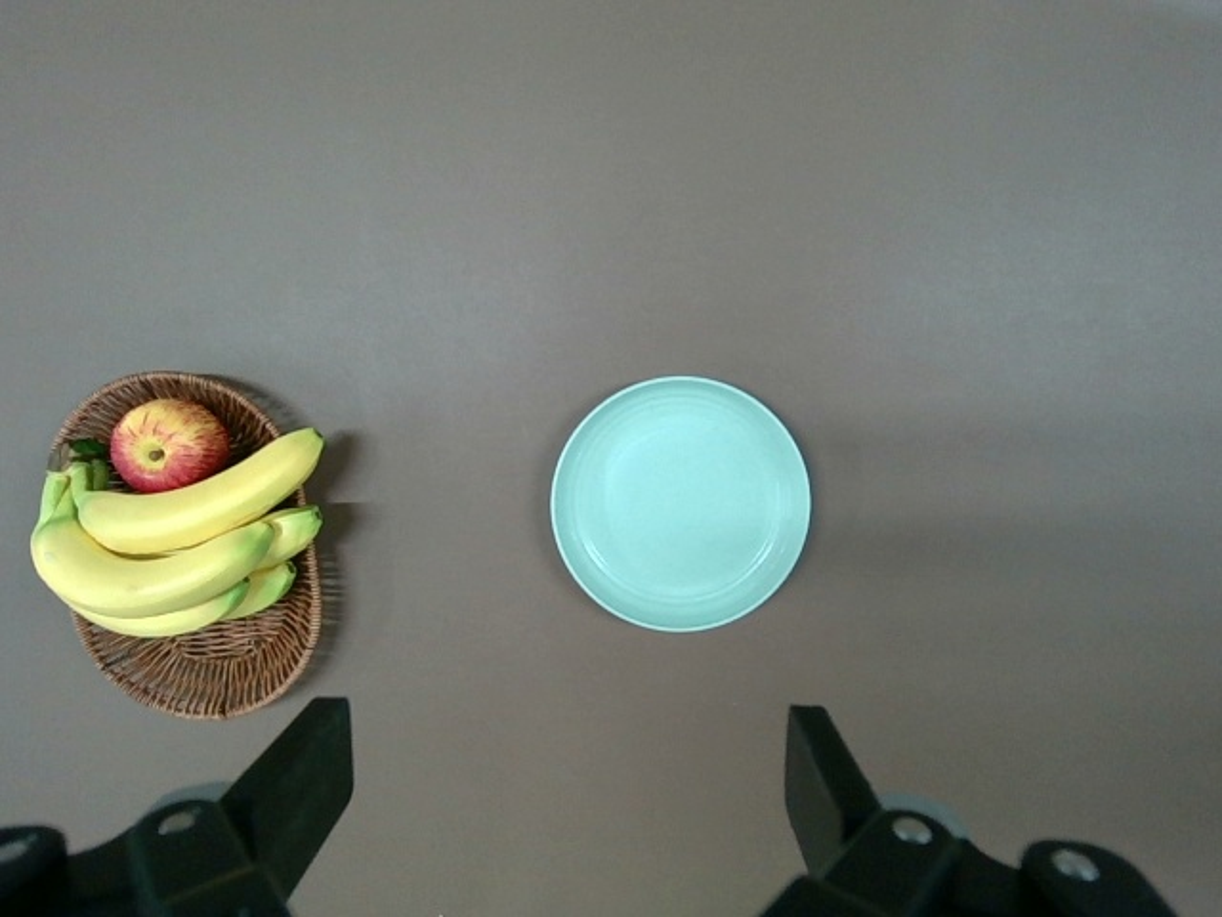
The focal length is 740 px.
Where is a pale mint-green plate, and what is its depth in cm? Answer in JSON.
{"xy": [680, 486], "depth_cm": 58.7}
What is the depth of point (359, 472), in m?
0.596
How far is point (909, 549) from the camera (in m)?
0.594
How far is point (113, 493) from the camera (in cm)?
52.8
